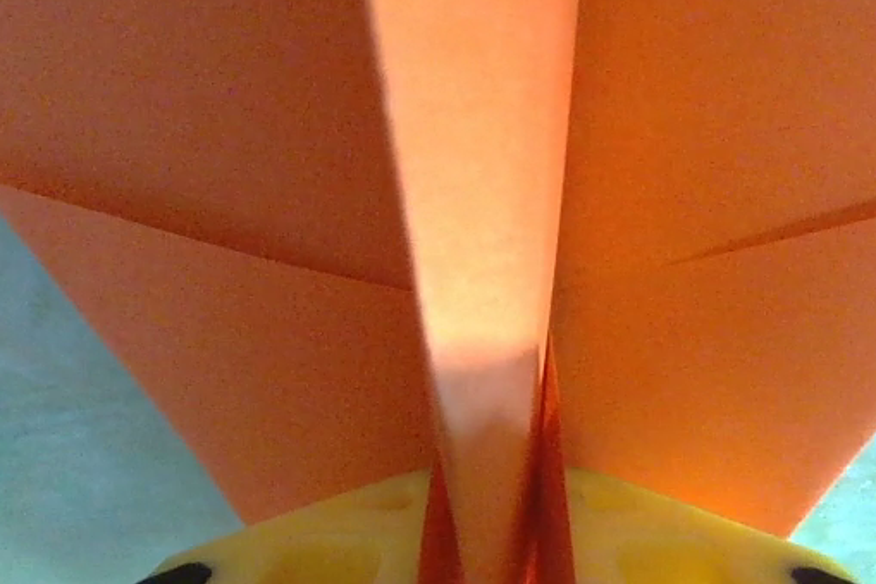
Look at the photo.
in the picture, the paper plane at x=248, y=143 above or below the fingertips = above
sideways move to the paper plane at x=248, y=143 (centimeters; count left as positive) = +2.7
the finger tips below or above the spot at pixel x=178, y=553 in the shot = above
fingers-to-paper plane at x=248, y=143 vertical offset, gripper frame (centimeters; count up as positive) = +4.6
